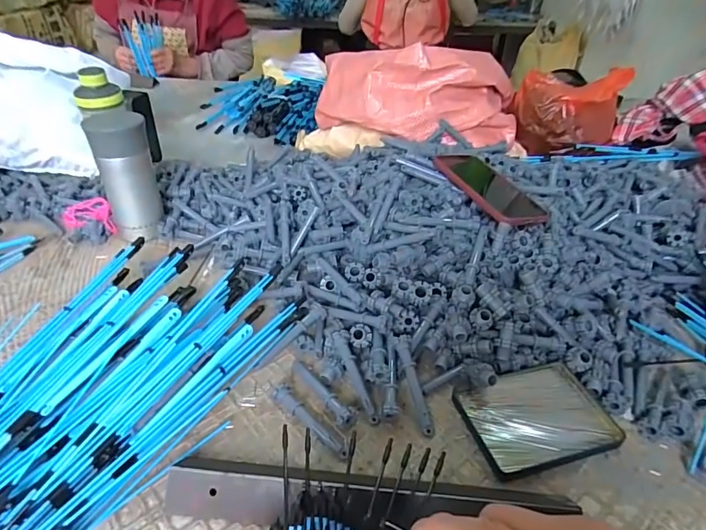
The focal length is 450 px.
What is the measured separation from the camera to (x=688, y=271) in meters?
0.60

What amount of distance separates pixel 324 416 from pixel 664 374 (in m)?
0.36

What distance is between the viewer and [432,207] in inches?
22.77

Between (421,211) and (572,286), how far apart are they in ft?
0.65

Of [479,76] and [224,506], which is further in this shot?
[479,76]

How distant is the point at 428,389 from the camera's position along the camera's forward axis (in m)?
0.45

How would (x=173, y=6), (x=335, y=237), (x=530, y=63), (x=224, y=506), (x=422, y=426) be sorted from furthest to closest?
(x=530, y=63) > (x=173, y=6) > (x=335, y=237) > (x=422, y=426) > (x=224, y=506)

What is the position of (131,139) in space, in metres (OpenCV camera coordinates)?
(-0.294, -0.167, 0.606)

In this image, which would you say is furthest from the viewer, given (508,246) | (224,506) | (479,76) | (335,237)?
(479,76)

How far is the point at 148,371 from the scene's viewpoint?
427 millimetres

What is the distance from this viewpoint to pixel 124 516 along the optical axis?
0.35 m

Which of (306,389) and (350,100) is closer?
(306,389)

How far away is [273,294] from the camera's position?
0.56 meters

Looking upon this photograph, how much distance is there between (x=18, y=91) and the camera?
0.76 metres

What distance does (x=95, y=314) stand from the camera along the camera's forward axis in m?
0.47

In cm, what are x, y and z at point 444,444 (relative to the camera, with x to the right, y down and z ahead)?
(8.2, 16.1, 40.9)

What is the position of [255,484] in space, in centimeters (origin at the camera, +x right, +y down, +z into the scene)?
(-7.6, 17.1, 35.3)

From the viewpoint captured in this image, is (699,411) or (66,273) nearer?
(699,411)

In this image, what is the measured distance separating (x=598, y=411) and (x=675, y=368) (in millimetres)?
124

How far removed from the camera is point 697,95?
92.9cm

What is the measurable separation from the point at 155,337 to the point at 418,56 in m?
0.58

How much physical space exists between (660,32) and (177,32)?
5.138ft

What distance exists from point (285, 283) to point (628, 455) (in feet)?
1.31
